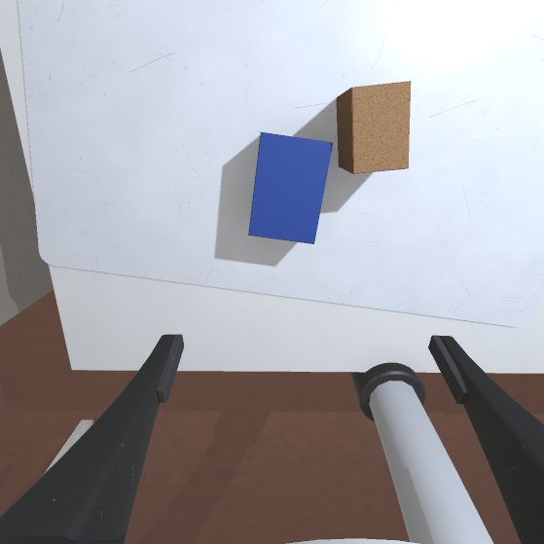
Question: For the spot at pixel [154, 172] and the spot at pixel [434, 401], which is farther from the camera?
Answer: spot at pixel [434, 401]

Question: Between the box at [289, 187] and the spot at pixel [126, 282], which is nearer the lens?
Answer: box at [289, 187]

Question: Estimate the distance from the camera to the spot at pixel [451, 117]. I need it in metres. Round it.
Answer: 0.40

